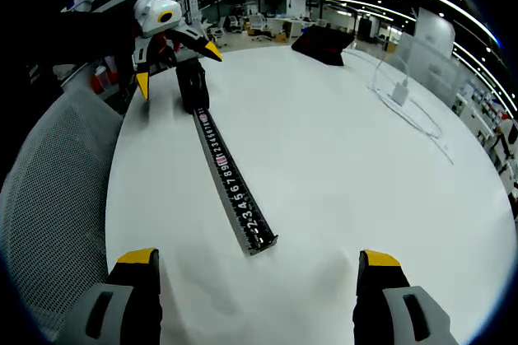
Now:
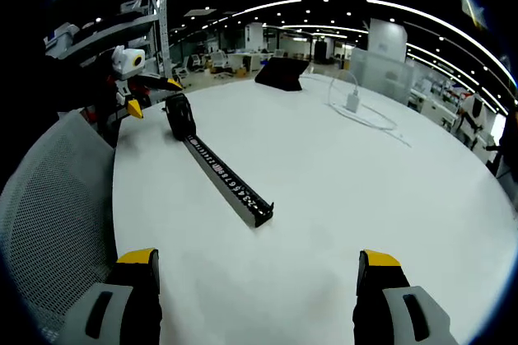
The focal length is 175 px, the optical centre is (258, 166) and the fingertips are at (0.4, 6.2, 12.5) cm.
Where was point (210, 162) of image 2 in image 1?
[215, 150]
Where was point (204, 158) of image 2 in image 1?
[209, 143]
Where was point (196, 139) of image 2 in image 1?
[206, 114]
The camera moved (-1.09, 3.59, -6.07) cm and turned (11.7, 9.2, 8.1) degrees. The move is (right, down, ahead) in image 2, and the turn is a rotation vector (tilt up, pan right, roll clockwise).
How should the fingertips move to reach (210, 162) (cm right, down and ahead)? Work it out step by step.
In image 1: (215, 150)
Lens distortion: small
Without the rotation = (215, 150) rotated by (-11.7, -9.2, -8.1) degrees = (184, 195)
Shift in y = 195 − 162 = 33 px
Pixels from centre = 195 − 166 = 29 px
Depth = (focal length × move down − pixels from centre × move ahead) / shift = (175 × 3.59 − 29 × (-6.07)) / 33 = (628.25 − (-176.03)) / 33 = 804.28 / 33 = 24.4 cm
Right of the camera = (x − centre x) × depth / focal length = (210 − 258) × 24.4 / 175 = -6.7 cm
Down from the camera = (y − centre y) × depth / focal length = (162 − 166) × 24.4 / 175 = -0.6 cm
From the fingertips = (right, down, depth) − fingertips = (-6.7, -0.6, 24.4) − (0.4, 6.2, 12.5) = (-7.1, -6.8, 11.9) cm
Between the fingers? no
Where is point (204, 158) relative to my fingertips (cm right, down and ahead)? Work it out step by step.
In image 1: (209, 143)
Lens distortion: small
Without the rotation = (209, 143) rotated by (-11.7, -9.2, -8.1) degrees = (177, 188)
Shift in y = 188 − 158 = 30 px
Pixels from centre = 188 − 166 = 22 px
Depth = (focal length × move down − pixels from centre × move ahead) / shift = (175 × 3.59 − 22 × (-6.07)) / 30 = (628.25 − (-133.54)) / 30 = 761.79 / 30 = 25.4 cm
Right of the camera ≈ -8.0 cm
Down from the camera ≈ -1.2 cm
From the fingertips = (right, down, depth) − fingertips = (-8.0, -1.2, 25.4) − (0.4, 6.2, 12.5) = (-8.4, -7.4, 12.9) cm
Between the fingers? no
